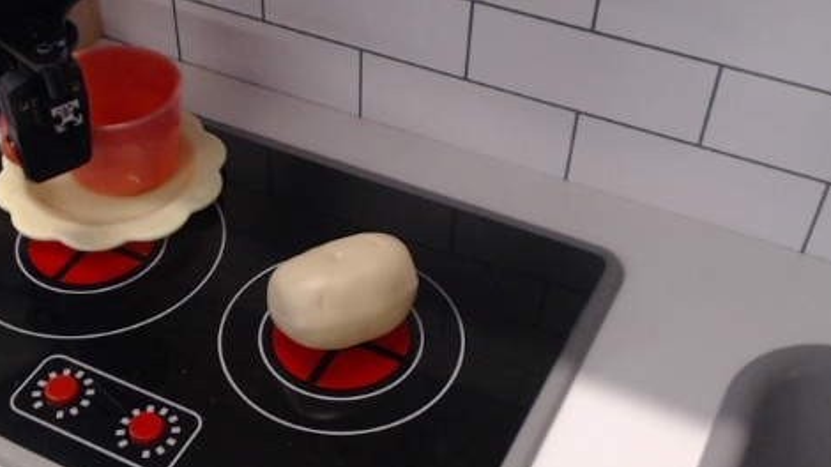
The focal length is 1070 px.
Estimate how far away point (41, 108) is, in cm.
38.8
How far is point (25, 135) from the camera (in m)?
0.392
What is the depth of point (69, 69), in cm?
38.6
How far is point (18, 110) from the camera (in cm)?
38.4
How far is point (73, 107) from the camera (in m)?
0.380
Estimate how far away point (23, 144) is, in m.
0.397
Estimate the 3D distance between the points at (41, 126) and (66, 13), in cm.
4.1
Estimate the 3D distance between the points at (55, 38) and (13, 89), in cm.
2.4
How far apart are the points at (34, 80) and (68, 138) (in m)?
0.039
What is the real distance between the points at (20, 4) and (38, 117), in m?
0.040
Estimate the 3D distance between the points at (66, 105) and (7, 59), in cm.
3.8
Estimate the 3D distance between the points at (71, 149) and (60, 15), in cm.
5.6
